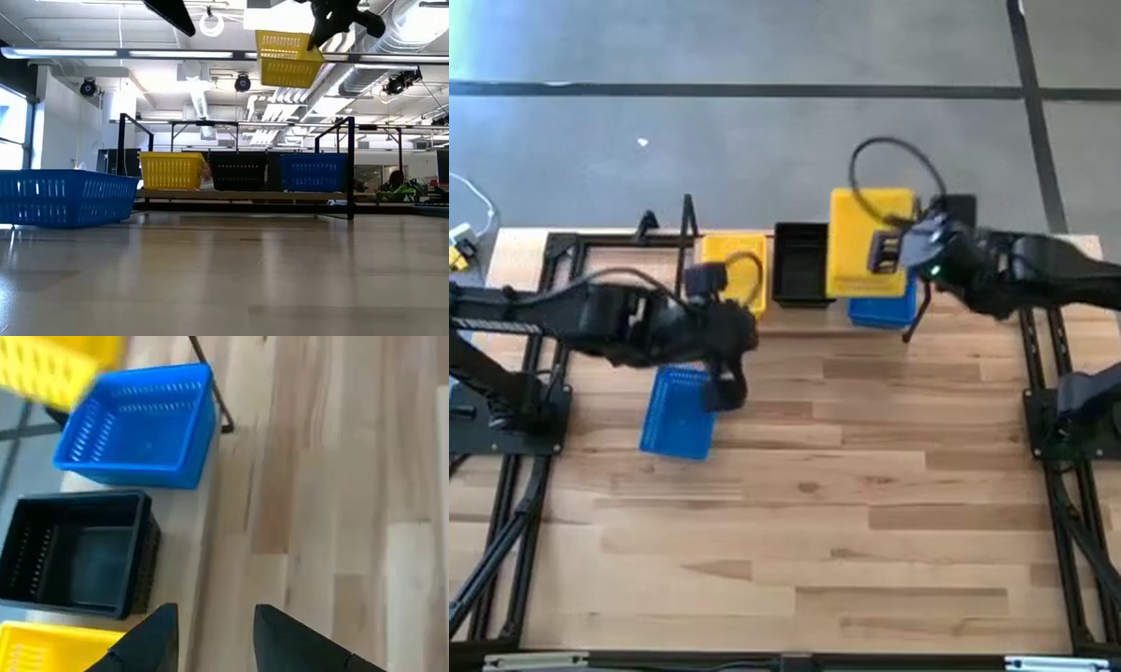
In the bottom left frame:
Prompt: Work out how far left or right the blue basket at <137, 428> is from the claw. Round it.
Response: 0.07 m left

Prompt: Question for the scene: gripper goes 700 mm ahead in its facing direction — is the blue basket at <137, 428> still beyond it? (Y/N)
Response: N

